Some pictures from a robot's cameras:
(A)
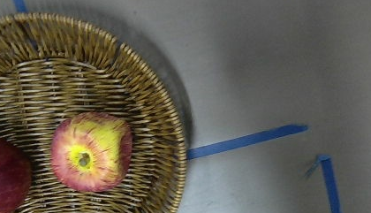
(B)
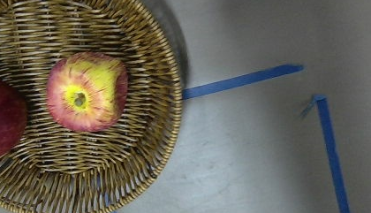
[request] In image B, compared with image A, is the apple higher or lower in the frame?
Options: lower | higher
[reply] higher
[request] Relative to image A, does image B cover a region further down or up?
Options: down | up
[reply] down
